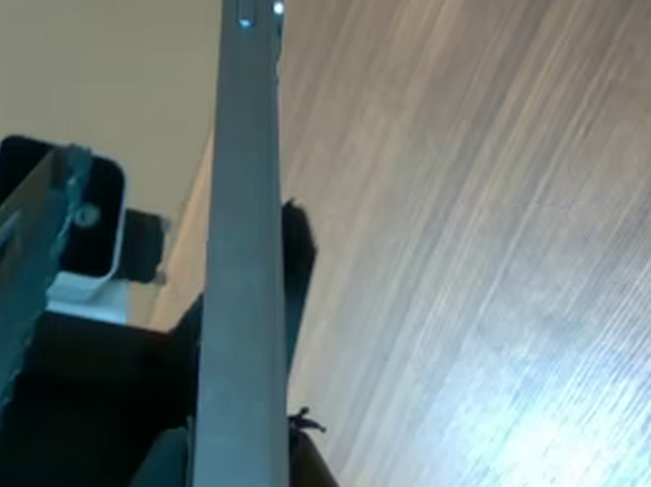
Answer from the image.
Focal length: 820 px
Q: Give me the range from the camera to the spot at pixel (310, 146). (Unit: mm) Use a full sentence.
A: The distance from the camera to the spot at pixel (310, 146) is 599 millimeters.
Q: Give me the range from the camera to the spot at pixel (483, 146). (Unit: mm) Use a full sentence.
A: The distance from the camera to the spot at pixel (483, 146) is 495 millimeters.
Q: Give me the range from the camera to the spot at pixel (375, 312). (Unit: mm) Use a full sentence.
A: The distance from the camera to the spot at pixel (375, 312) is 574 millimeters.
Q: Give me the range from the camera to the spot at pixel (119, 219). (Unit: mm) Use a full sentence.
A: The distance from the camera to the spot at pixel (119, 219) is 252 millimeters.
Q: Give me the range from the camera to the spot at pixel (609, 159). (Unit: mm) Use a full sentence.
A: The distance from the camera to the spot at pixel (609, 159) is 444 millimeters.
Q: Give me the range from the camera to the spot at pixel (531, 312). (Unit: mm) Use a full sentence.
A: The distance from the camera to the spot at pixel (531, 312) is 490 millimeters.
